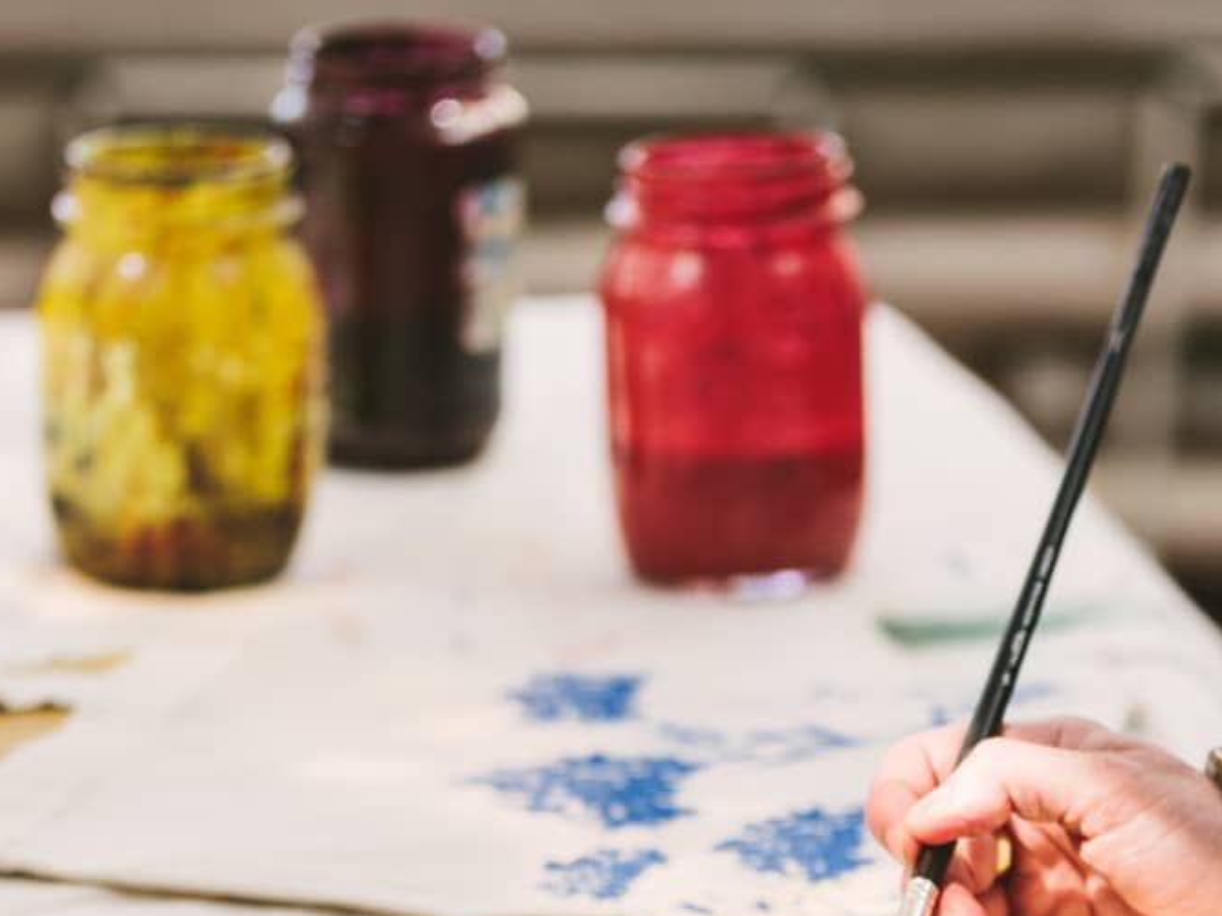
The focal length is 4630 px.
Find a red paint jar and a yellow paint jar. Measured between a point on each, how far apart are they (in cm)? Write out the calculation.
Red paint jar: at (735, 356), depth ≈ 123.8 cm
Yellow paint jar: at (180, 359), depth ≈ 121.6 cm
Difference across the image ≈ 14.5 cm
Depth difference = 123.8 - 121.6 = 2.2 cm
Straight-line distance = sqrt(difference across the image^2 + depth difference^2) = sqrt(14.5^2 + 2.2^2) = 14.7 cm
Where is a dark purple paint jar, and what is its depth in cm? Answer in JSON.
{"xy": [409, 231], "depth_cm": 133.1}
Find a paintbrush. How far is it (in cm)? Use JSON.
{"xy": [1023, 612], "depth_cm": 102.2}
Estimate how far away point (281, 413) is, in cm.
123.5
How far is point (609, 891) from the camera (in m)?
1.04
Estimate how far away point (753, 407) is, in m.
1.25
